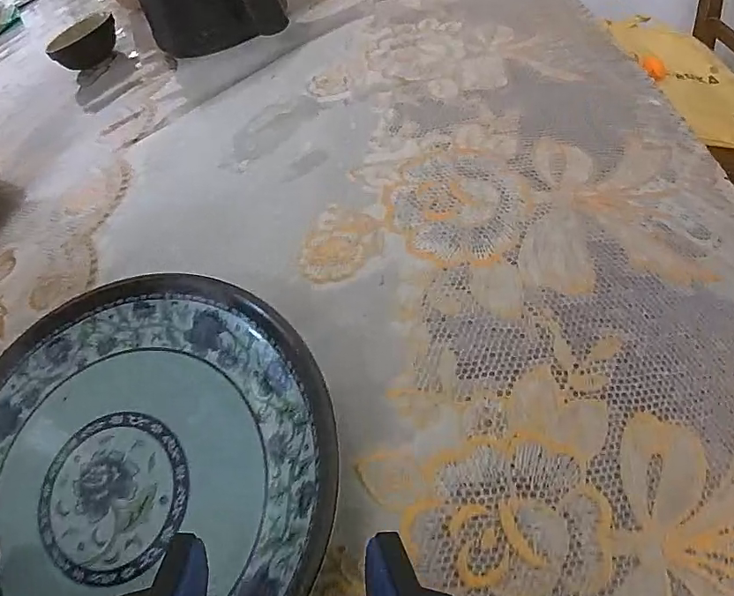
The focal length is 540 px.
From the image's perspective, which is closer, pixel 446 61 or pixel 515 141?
pixel 515 141

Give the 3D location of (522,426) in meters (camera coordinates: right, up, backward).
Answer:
(0.042, -0.032, -0.138)

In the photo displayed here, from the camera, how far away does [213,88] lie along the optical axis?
0.283m

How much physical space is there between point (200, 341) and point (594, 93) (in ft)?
0.662

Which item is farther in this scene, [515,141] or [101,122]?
[101,122]

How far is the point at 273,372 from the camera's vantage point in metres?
0.149

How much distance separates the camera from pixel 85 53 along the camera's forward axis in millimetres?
348

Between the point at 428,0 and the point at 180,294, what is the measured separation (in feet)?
0.848

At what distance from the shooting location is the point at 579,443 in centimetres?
13.2

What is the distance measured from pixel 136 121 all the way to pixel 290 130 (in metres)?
0.108

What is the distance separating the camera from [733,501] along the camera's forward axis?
0.114 meters

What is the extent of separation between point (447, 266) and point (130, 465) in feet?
0.385

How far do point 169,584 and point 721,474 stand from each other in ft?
0.453

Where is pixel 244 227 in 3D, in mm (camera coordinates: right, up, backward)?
(-46, 28, -203)

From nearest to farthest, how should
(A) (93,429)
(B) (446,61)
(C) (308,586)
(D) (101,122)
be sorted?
(C) (308,586) → (A) (93,429) → (B) (446,61) → (D) (101,122)

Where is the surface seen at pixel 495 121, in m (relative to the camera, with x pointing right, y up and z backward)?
(0.055, 0.076, -0.219)

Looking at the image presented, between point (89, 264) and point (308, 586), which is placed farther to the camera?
point (89, 264)

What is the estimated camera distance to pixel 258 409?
0.479 ft

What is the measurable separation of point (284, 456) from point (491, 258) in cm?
9.1

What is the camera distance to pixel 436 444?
13.9 centimetres

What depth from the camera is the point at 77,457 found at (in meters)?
0.150

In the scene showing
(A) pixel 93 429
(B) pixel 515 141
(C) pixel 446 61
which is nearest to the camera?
(A) pixel 93 429

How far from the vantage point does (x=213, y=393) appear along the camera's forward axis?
15.4cm
